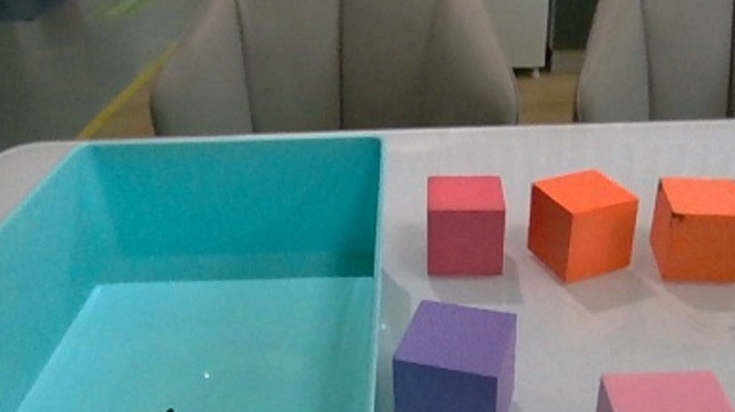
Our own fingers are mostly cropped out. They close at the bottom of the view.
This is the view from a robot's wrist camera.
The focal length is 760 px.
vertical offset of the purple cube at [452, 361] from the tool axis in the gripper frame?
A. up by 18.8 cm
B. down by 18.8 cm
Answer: B
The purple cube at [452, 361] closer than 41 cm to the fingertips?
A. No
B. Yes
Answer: B
